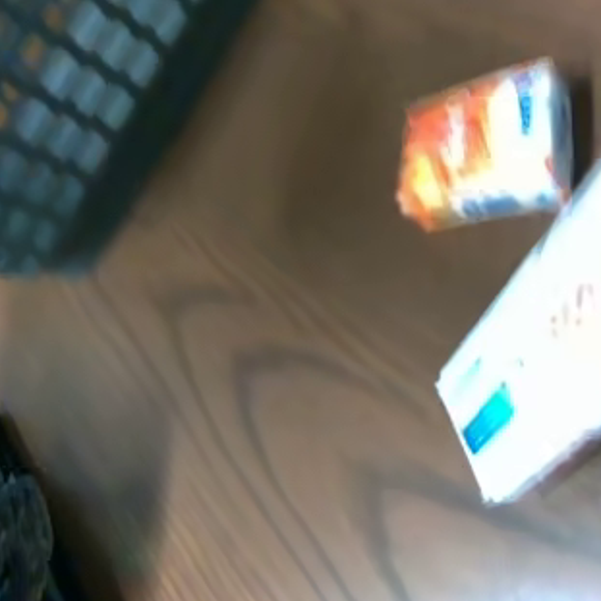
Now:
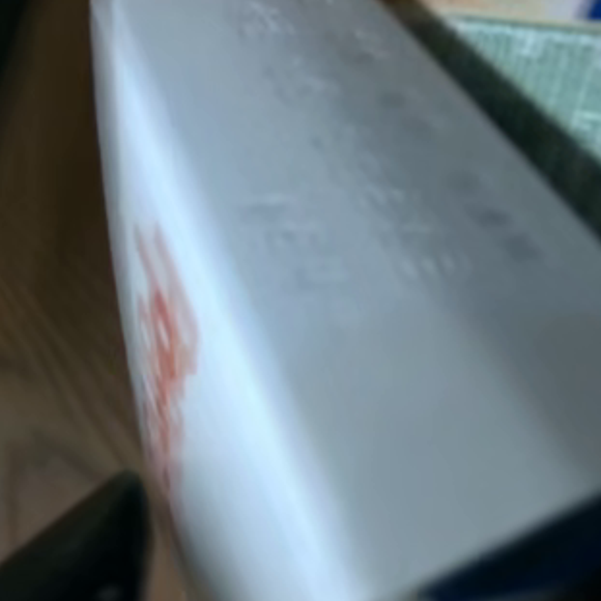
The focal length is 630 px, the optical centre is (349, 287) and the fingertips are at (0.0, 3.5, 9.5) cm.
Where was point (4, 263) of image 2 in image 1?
[222, 225]
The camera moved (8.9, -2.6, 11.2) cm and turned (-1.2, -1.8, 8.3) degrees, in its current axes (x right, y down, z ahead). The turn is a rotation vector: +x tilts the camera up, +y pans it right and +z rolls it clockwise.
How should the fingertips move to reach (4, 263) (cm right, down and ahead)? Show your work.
Same point in image 1: (222, 225)
Lens distortion: small
Corrected for the turn = (222, 225) rotated by (1.2, 1.8, -8.3) degrees = (234, 230)
Disparity in x = 234 - 4 = 230 px
Pixels from centre = 234 - 349 = -115 px
Depth = (focal length * move right - pixels from centre * move ahead) / disparity = (630 * 8.9 - (-115) * 11.2) / 230 = (5607 - (-1288)) / 230 = 6895 / 230 = 30.0 cm
Right of the camera ≈ -16.6 cm
Down from the camera ≈ -1.1 cm
From the fingertips = (right, down, depth) - fingertips = (-16.6, -1.1, 30.0) - (0.0, 3.5, 9.5) = (-16.6, -4.6, 20.5) cm
Would closing now pinch that exact spot? no
